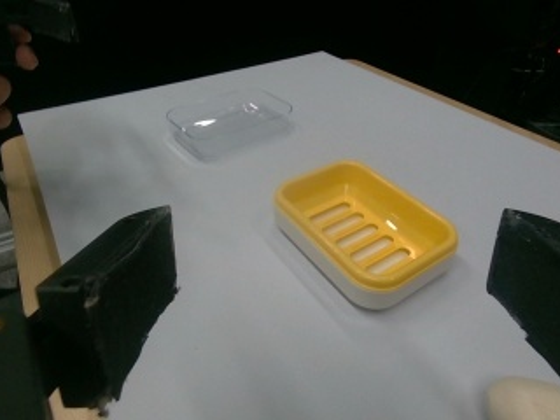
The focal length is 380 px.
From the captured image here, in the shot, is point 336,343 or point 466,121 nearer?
point 336,343

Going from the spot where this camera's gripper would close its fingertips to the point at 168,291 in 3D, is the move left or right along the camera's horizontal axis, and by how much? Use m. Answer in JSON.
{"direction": "left", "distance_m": 0.038}

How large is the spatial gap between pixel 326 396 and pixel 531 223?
0.178m

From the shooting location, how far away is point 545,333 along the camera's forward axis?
0.239 ft

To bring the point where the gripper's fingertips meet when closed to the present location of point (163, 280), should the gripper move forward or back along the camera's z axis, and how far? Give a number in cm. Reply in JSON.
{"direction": "back", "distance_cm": 2.9}

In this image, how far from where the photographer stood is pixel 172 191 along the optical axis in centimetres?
37.2

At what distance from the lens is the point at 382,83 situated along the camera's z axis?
59.1 centimetres

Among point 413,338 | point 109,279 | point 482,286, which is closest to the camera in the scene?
point 109,279

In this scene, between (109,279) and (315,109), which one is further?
(315,109)

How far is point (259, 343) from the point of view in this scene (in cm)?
24.4

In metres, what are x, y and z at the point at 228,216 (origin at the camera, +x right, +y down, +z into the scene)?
(-0.046, 0.005, 0.343)

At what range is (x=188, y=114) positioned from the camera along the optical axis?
49.9 centimetres

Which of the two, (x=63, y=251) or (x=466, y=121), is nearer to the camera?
(x=63, y=251)

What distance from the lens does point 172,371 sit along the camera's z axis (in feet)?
0.758

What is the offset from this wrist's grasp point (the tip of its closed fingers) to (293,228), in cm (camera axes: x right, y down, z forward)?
(-0.2, 0.8, 18.2)

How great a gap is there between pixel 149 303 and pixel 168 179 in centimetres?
32.6

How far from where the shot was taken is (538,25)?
1515 millimetres

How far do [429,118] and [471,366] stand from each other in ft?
1.151

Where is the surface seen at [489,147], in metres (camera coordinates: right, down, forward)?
(0.244, -0.072, 0.433)

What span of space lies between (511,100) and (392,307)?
1861mm

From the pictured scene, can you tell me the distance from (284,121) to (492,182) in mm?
251

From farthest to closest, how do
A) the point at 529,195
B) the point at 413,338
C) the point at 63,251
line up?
the point at 529,195 > the point at 63,251 > the point at 413,338

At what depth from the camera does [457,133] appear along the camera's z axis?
461 mm

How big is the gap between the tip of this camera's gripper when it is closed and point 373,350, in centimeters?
15.8

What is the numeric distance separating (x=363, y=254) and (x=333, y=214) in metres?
0.050

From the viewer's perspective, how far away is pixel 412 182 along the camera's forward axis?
1.249 feet

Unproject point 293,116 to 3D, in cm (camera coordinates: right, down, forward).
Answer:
(1.8, -12.2, 49.7)
